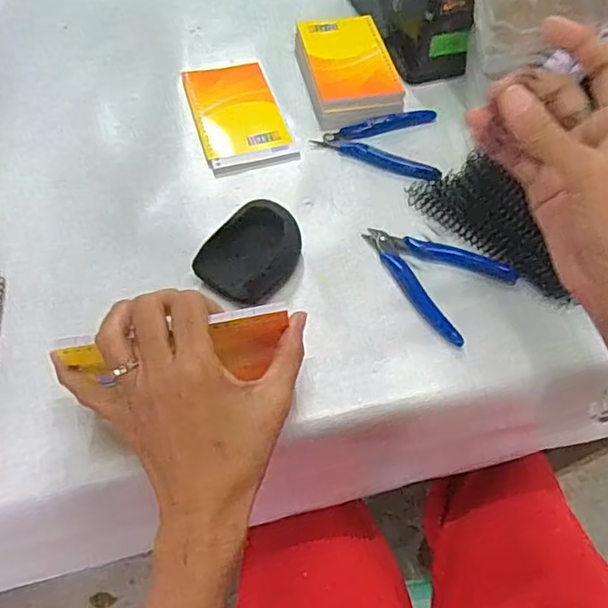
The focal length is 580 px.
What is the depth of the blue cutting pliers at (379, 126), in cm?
54.8
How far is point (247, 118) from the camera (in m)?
0.55
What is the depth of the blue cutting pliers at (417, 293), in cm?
46.8
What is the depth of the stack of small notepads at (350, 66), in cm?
58.2
